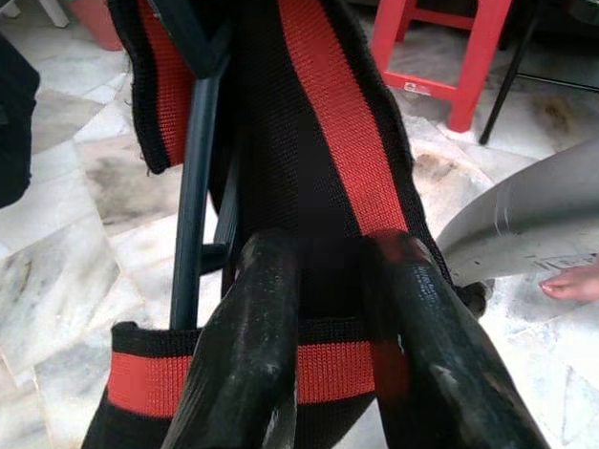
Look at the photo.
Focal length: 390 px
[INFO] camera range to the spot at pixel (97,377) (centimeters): 84.8
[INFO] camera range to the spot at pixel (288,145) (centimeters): 10.9
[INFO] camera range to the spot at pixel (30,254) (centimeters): 99.8
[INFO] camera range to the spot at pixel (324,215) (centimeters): 10.7
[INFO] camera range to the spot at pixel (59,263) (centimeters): 98.2
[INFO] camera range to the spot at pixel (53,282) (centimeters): 95.8
